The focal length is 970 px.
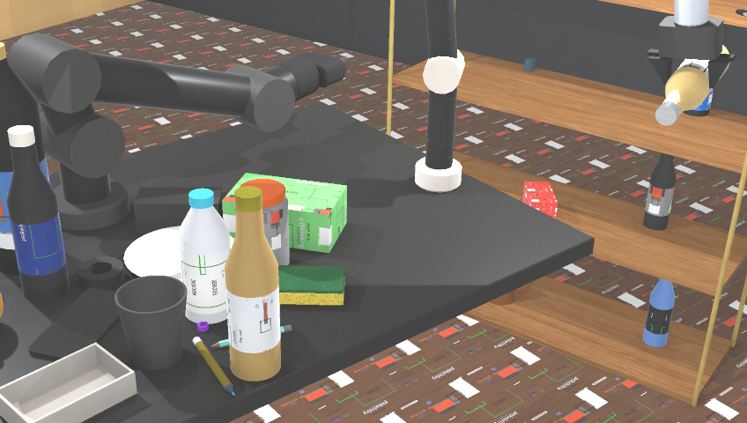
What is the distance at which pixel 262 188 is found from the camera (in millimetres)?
1302

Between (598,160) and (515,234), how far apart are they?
2.194 m

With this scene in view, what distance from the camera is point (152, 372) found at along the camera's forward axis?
44.71 inches

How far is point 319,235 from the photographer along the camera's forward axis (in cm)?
138.0

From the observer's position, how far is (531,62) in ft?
8.243

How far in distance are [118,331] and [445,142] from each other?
0.608m

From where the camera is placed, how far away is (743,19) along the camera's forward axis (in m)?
1.907

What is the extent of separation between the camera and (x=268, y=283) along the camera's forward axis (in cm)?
107.2

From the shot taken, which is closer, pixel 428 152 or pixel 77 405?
pixel 77 405

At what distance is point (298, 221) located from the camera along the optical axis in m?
1.378

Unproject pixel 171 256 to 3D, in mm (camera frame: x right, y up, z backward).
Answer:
(-286, -64, -1364)

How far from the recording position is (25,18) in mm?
4727

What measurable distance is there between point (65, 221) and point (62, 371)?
0.369m

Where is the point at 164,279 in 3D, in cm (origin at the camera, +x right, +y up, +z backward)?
(-25.1, -8.2, -115.9)

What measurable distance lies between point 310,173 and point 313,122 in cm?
22.1

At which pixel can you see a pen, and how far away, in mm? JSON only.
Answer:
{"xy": [213, 365], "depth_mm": 1135}

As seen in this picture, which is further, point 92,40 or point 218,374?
point 92,40

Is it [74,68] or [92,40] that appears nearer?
[74,68]

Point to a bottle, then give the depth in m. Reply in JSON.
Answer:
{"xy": [252, 293], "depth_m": 1.069}
